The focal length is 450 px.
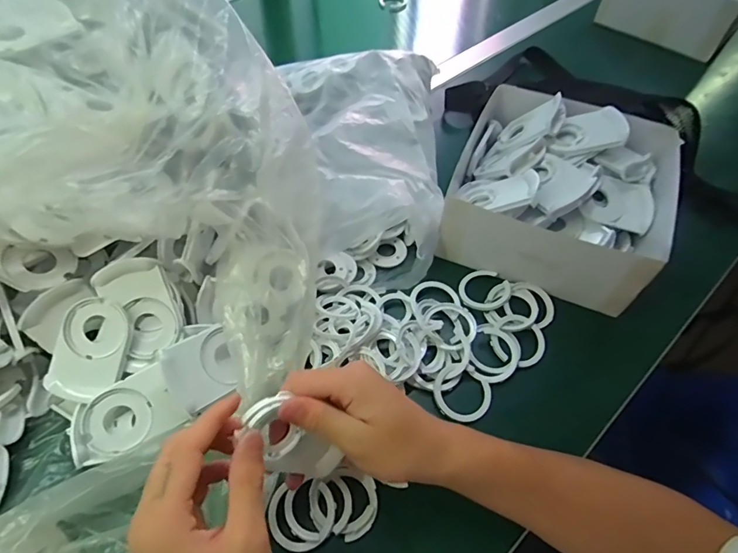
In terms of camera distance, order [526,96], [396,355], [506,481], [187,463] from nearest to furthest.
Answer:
1. [187,463]
2. [506,481]
3. [396,355]
4. [526,96]

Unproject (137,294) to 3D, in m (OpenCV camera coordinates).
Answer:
(-0.198, 0.015, 0.386)

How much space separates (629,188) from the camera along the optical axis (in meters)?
0.482

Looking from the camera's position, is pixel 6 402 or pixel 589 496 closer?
pixel 589 496

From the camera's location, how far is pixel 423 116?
1.778 ft

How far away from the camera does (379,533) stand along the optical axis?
0.347 metres

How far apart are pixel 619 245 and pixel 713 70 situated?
1.570ft

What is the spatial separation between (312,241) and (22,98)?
27.0 cm

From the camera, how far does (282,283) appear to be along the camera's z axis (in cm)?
41.4

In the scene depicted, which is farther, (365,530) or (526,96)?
(526,96)

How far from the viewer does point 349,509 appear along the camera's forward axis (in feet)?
1.147

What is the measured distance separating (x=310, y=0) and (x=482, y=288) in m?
2.400

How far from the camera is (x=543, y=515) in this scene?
1.014 feet

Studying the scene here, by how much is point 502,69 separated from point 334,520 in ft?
2.116

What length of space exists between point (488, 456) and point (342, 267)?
0.768 feet

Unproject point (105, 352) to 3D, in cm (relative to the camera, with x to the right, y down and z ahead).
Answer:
(-22.4, 6.4, 38.3)

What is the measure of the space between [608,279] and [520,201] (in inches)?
4.31

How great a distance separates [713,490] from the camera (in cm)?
115.7

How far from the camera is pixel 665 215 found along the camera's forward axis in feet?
1.494

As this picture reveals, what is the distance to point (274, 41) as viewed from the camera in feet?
7.667

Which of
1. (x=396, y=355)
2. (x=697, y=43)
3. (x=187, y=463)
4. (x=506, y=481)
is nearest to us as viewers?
(x=187, y=463)

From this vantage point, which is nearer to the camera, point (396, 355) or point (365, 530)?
point (365, 530)

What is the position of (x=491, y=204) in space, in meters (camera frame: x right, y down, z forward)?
(0.120, -0.071, 0.441)
